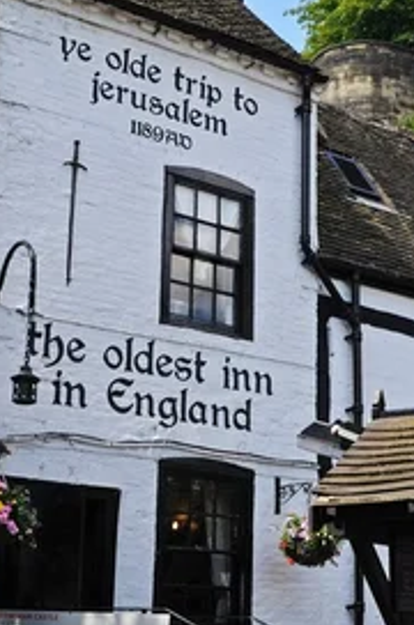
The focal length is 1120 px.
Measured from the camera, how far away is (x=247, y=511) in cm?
1129

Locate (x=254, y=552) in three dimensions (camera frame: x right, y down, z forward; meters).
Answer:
(0.47, 2.40, 11.11)

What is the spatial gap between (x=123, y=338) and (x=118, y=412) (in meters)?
0.75

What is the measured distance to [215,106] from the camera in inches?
491

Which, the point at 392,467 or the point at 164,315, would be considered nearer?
the point at 392,467

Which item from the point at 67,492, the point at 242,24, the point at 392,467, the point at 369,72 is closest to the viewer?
the point at 392,467

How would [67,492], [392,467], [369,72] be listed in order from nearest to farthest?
[392,467], [67,492], [369,72]

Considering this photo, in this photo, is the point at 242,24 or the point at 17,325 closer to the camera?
the point at 17,325

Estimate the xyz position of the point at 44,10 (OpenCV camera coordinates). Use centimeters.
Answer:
(-162, -303, 1152)

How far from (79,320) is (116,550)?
7.20 ft

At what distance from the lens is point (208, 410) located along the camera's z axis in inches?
445

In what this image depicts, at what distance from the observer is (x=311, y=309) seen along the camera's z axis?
12456mm

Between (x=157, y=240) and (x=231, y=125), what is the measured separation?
183cm

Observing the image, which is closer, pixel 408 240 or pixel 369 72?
pixel 408 240

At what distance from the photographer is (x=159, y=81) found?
12.1 m

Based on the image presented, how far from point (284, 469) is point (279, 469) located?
6 centimetres

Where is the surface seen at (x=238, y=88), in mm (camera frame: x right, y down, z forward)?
(356, -2516, 12726)

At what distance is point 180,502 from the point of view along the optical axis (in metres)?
11.0

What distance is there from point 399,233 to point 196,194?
3.74m

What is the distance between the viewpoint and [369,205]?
1508cm

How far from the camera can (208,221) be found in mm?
12086

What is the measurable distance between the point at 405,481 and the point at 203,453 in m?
4.56

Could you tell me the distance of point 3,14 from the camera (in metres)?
11.3
